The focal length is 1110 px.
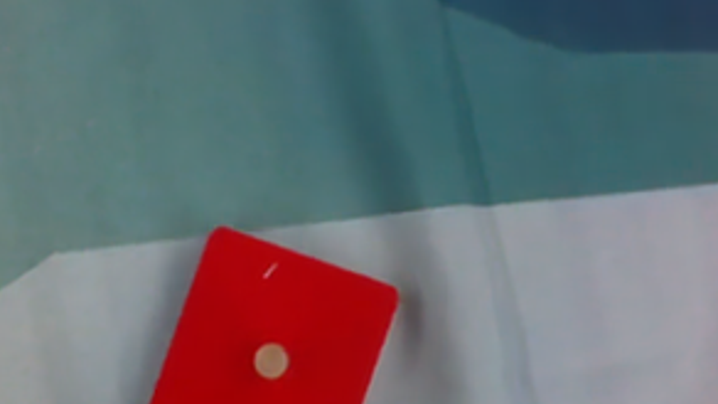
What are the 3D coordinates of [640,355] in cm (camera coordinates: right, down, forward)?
(8.4, 4.7, 34.8)

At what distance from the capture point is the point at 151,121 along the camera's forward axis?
13.31 inches

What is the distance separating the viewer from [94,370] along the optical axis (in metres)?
0.330

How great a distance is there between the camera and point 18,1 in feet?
1.105

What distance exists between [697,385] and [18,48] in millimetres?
230

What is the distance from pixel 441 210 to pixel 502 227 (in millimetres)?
19

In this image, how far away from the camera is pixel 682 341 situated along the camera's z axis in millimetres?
350

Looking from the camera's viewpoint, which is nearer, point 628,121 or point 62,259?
point 62,259

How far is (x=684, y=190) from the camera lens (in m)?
0.354

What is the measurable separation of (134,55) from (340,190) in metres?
0.076

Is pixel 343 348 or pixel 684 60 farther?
pixel 684 60

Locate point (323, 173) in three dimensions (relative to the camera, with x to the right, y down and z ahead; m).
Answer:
(-0.011, -0.009, 0.342)

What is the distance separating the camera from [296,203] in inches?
13.41

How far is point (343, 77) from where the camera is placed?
1.134ft

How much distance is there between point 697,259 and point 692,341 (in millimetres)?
24

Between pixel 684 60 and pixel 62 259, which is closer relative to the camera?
pixel 62 259

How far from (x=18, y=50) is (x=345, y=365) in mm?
139

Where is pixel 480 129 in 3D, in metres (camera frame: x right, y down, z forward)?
(0.037, -0.022, 0.349)

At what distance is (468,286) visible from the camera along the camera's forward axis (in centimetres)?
34.4

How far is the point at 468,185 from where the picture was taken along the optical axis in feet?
1.138
